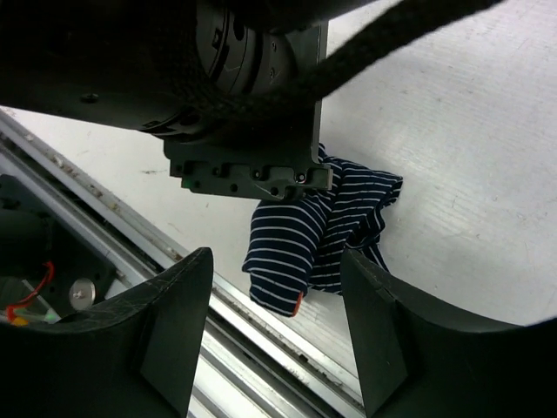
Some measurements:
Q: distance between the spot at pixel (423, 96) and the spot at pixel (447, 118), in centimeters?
2.4cm

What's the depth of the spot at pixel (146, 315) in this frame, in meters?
0.077m

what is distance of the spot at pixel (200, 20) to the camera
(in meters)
0.082m

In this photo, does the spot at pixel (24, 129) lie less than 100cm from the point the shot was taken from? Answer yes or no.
yes

